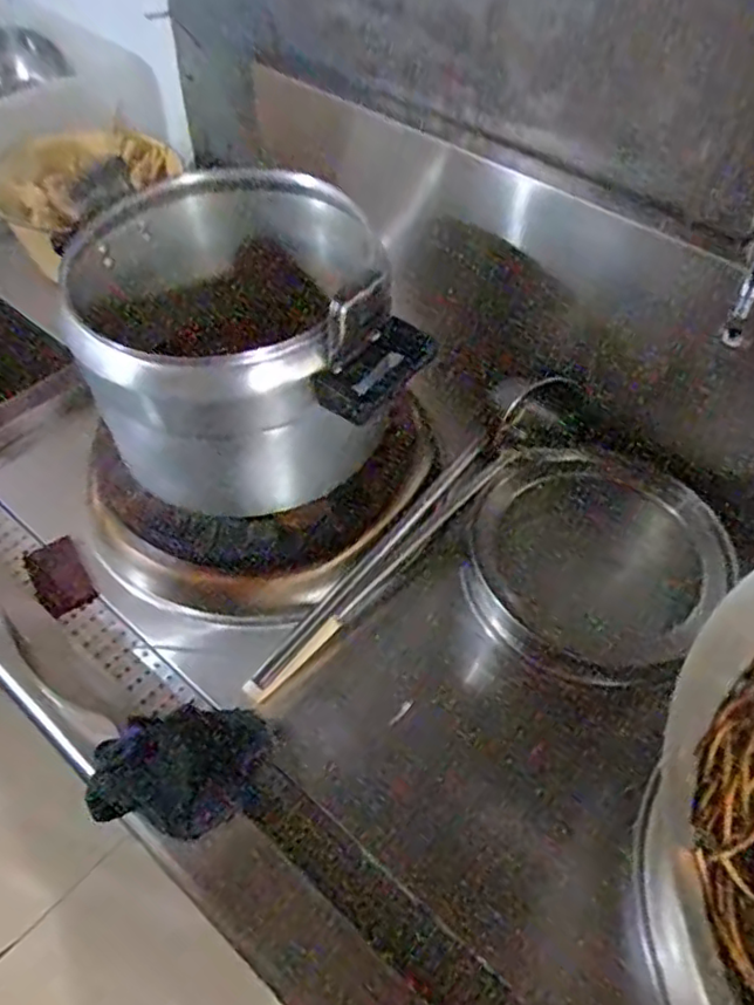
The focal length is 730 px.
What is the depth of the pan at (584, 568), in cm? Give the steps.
Endpoints: (465, 570), (739, 570)
Actual size: about 33.0 cm
Size in the image = 739 - 465 = 274 px
Distance = focal length * actual size / size in the image = 730 * 33.0 / 274 = 87.9 cm
